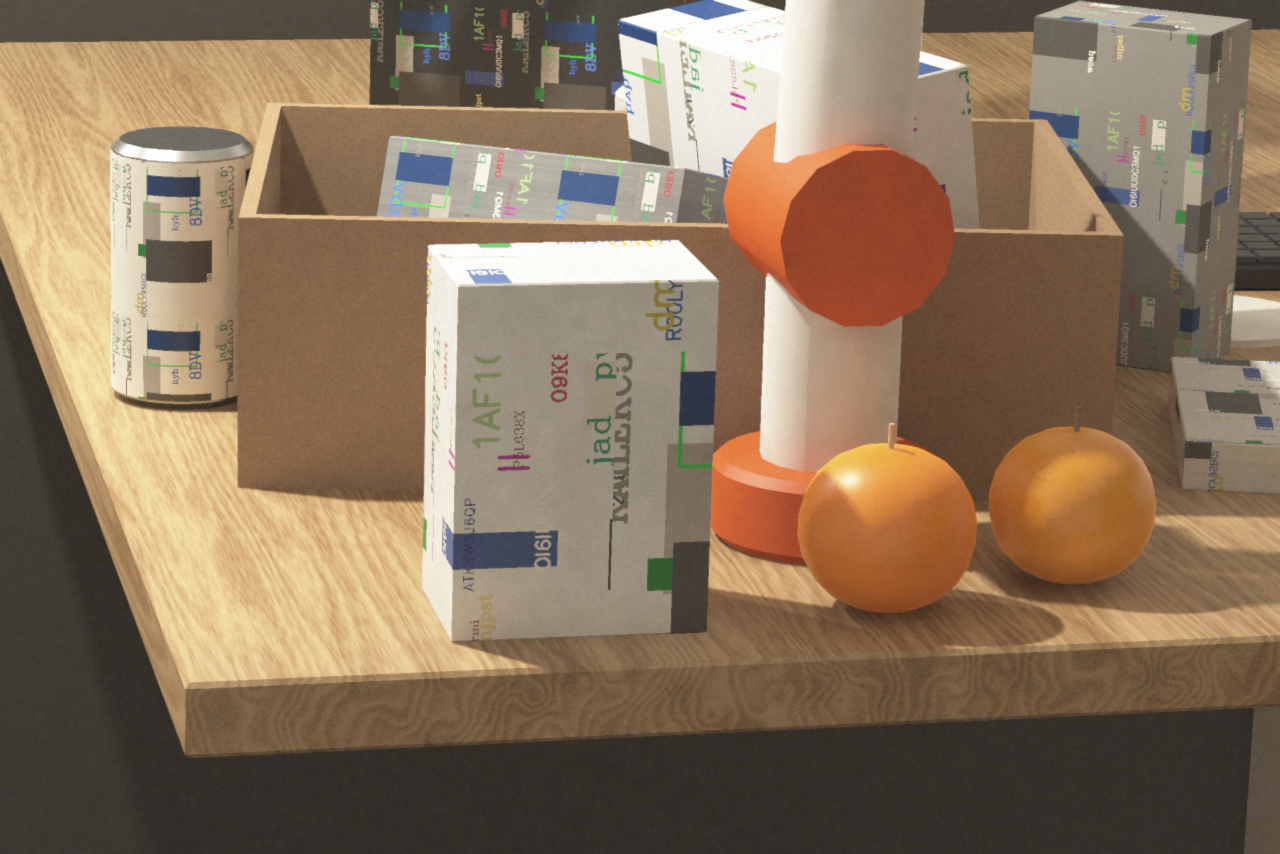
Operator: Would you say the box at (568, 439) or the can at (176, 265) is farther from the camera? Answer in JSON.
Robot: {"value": "can"}
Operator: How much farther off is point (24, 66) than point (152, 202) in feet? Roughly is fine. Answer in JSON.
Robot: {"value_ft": 3}
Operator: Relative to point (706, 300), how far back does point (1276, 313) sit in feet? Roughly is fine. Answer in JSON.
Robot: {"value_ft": 2}
